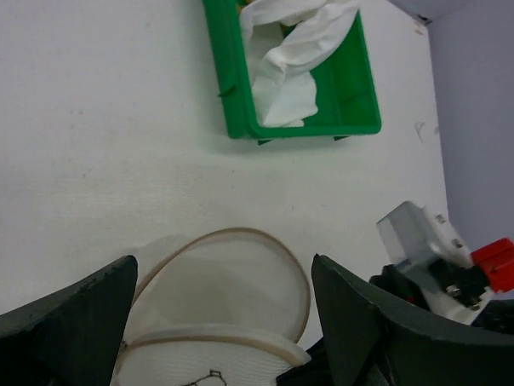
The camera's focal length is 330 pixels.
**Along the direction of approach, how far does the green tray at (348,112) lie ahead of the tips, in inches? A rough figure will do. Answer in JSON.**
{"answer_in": 14}

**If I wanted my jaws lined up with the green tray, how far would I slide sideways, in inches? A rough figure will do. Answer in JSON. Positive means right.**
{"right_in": 7}

